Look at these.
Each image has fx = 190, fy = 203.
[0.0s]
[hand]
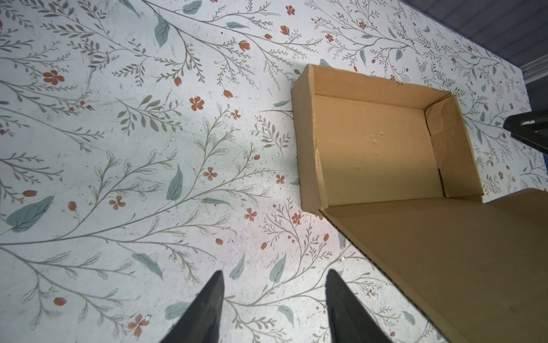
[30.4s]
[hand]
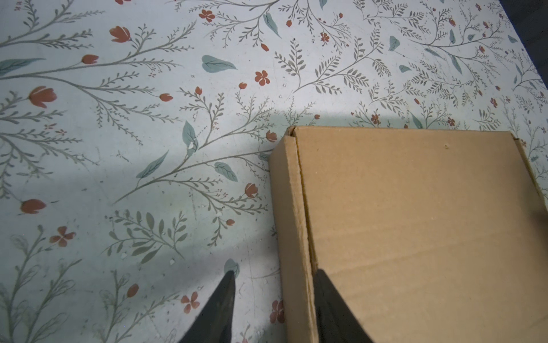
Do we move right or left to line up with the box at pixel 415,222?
Right.
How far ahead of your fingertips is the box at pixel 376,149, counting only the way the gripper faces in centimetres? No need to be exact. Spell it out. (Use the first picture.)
Twenty-two centimetres.
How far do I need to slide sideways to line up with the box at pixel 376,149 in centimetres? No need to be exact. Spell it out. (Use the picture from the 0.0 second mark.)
Right sixteen centimetres.
